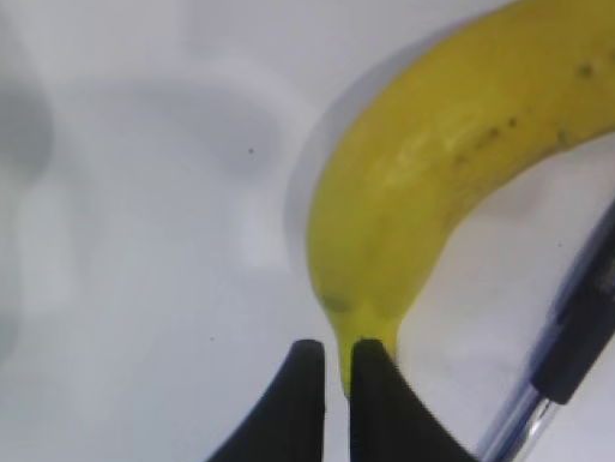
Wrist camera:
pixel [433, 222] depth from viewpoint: 14.1cm.
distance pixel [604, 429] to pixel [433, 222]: 7.0cm.
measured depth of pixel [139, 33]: 17.7cm.
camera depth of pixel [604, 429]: 15.0cm.
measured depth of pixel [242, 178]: 17.3cm.
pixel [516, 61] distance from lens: 12.5cm.
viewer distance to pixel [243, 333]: 17.9cm.
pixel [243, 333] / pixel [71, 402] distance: 7.0cm.
